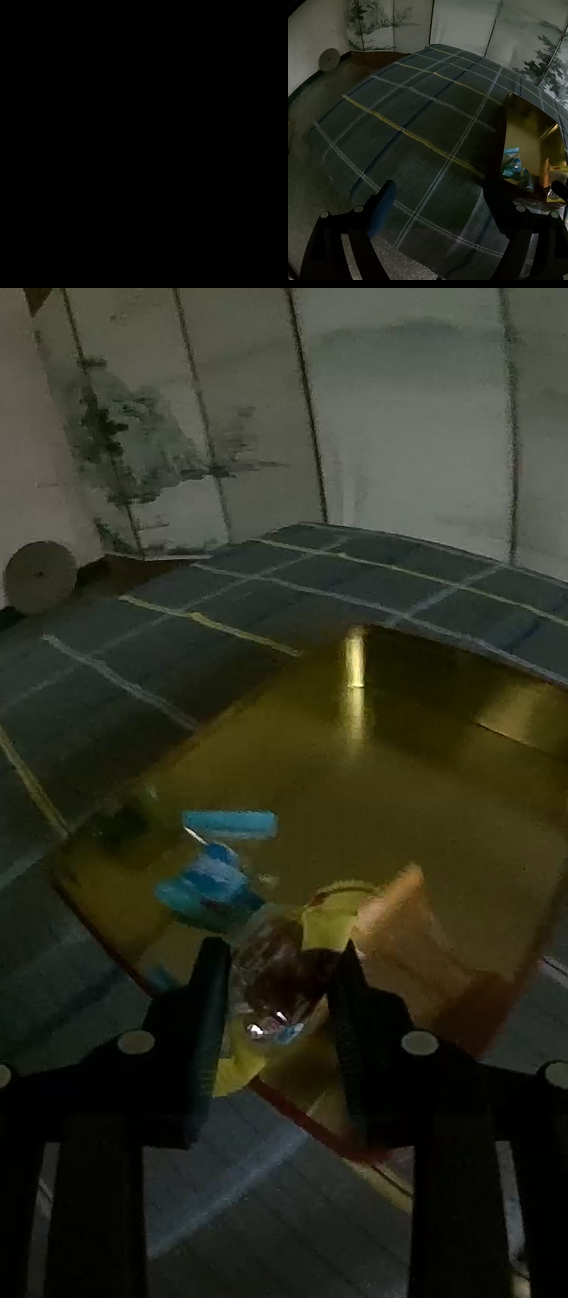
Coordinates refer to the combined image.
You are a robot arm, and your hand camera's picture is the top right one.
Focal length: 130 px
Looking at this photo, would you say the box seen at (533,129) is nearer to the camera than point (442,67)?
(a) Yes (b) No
(a)
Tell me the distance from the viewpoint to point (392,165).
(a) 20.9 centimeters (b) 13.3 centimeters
(a)
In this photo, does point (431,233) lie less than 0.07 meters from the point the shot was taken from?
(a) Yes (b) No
(b)
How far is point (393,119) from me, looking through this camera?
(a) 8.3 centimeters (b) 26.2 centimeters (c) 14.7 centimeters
(b)
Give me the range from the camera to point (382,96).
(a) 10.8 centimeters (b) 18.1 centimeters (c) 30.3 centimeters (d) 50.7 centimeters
(c)
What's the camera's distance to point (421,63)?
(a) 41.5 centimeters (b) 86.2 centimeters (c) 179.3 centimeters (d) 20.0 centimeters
(a)
